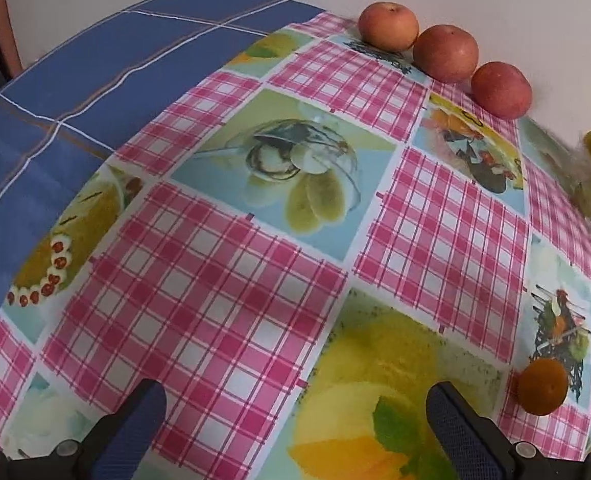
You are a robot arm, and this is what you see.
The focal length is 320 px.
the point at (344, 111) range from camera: 231 millimeters.
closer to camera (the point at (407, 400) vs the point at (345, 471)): The point at (345, 471).
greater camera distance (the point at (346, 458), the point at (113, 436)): The point at (346, 458).
